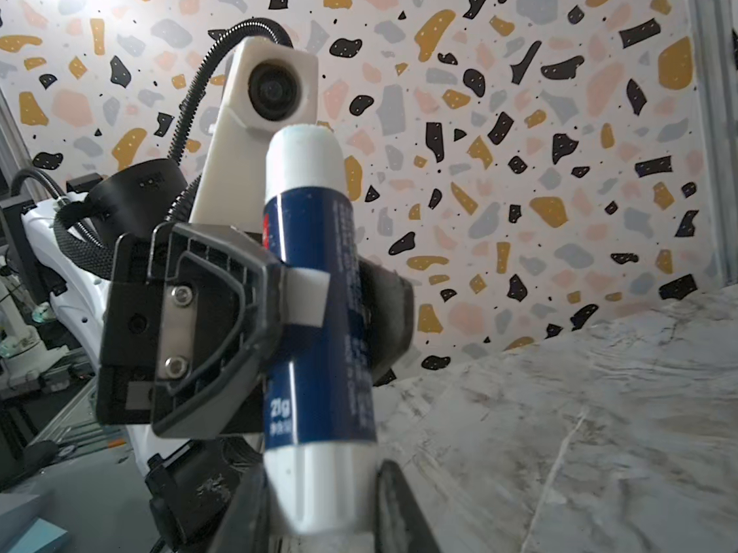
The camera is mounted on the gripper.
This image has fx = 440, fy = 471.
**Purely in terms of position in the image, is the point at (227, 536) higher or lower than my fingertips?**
The point at (227, 536) is lower in the image.

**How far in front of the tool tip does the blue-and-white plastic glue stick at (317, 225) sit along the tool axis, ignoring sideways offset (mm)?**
That'd be 37 millimeters.

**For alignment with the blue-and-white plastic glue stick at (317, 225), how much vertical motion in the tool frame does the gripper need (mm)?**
A correction of 40 millimeters up.

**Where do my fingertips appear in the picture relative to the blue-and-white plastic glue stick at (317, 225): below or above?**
The fingertips appear below the blue-and-white plastic glue stick at (317, 225) in the picture.

